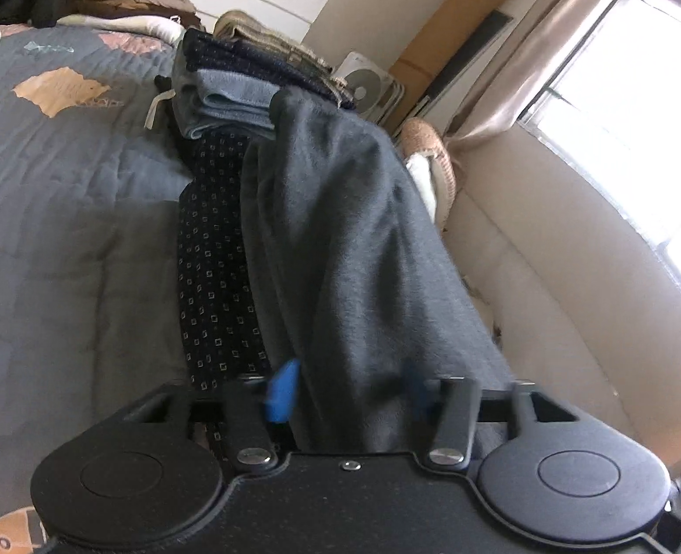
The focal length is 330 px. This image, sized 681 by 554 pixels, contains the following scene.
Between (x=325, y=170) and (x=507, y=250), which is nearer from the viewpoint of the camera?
(x=325, y=170)

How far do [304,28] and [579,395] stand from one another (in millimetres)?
1748

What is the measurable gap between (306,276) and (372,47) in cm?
158.0

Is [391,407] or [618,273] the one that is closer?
[391,407]

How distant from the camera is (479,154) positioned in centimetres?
116.8

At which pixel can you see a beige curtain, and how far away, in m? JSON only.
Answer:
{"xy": [531, 66], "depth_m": 0.881}

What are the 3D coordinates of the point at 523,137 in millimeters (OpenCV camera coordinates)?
(691, -536, 1024)

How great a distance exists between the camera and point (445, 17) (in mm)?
1175

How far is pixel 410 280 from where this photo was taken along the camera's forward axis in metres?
0.167

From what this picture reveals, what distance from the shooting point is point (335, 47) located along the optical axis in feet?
4.022

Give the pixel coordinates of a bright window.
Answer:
(623, 138)

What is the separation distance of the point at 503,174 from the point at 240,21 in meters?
1.075

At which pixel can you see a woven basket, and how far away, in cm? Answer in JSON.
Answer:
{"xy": [430, 146], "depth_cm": 90.8}

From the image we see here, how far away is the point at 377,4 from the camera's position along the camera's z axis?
1.106m

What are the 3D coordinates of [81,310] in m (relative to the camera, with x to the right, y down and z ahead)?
(-0.164, 0.020, 0.158)

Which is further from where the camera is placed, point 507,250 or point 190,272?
point 507,250

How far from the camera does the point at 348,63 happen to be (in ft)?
3.822

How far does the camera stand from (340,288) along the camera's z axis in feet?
0.498

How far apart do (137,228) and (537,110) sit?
56.46 inches

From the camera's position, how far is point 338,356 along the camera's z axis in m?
0.135
